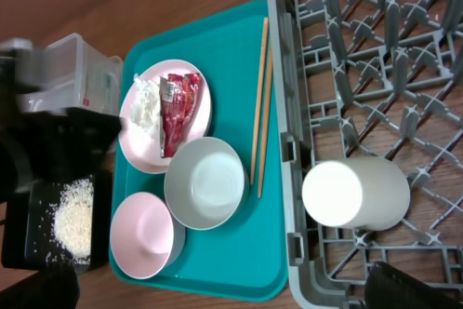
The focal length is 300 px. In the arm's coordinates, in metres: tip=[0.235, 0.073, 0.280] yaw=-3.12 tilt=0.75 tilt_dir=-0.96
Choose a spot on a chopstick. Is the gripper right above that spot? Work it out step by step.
Chopstick: pixel (255, 136)
Where the gripper would land: (335, 236)
Offset right in the picture ≈ -0.097 m
Offset up in the picture ≈ 0.129 m
Picture right, in the arm's axes = (cos(yaw), sin(yaw)) = (cos(-3.12), sin(-3.12)) = (-1.000, -0.022)
Picture up, in the arm's axes = (-sin(yaw), cos(yaw)) = (0.022, -1.000)
Move = offset right × picture right + offset up × picture up = -0.097 × (-1.000, -0.022) + 0.129 × (0.022, -1.000) = (0.100, -0.127) m
New position = tip + move = (0.235, 0.073) + (0.100, -0.127) = (0.335, -0.054) m
Length of the move = √(0.100² + (-0.127)²) = 0.162 m
Lined up (within 0.02 m)? 0.162 ≥ 0.02, so no
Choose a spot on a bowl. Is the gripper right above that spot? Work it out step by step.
Bowl: pixel (205, 176)
Where the gripper would land: (335, 236)
Offset right in the picture ≈ -0.173 m
Offset up in the picture ≈ 0.079 m
Picture right, in the arm's axes = (cos(yaw), sin(yaw)) = (cos(-3.12), sin(-3.12)) = (-1.000, -0.022)
Picture up, in the arm's axes = (-sin(yaw), cos(yaw)) = (0.022, -1.000)
Move = offset right × picture right + offset up × picture up = -0.173 × (-1.000, -0.022) + 0.079 × (0.022, -1.000) = (0.175, -0.075) m
New position = tip + move = (0.235, 0.073) + (0.175, -0.075) = (0.410, -0.002) m
Length of the move = √(0.175² + (-0.075)²) = 0.190 m
Lined up (within 0.02 m)? 0.190 ≥ 0.02, so no
